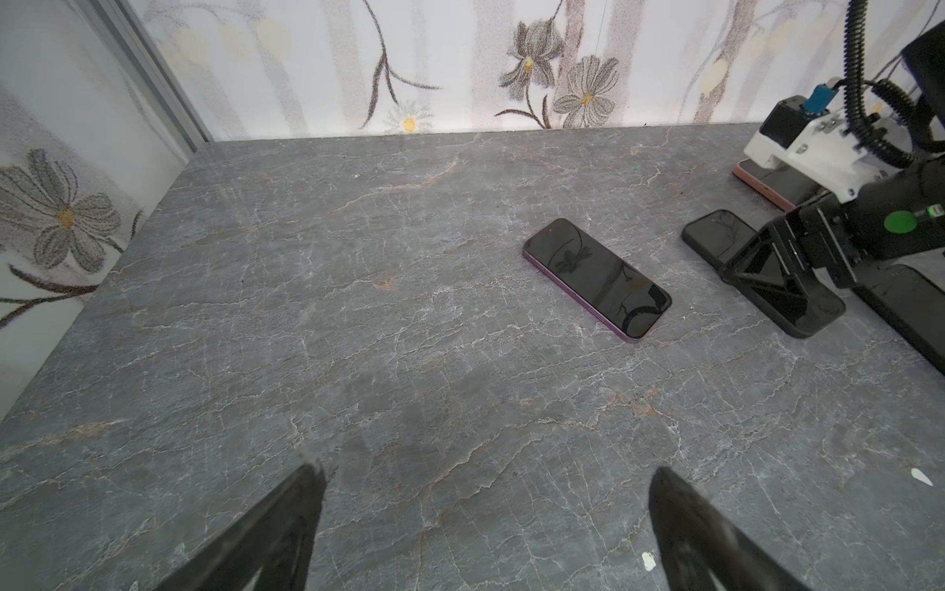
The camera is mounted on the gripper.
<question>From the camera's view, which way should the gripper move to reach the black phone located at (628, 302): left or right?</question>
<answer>Right</answer>
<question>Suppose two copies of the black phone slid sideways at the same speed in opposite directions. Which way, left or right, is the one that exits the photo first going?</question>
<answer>Right</answer>
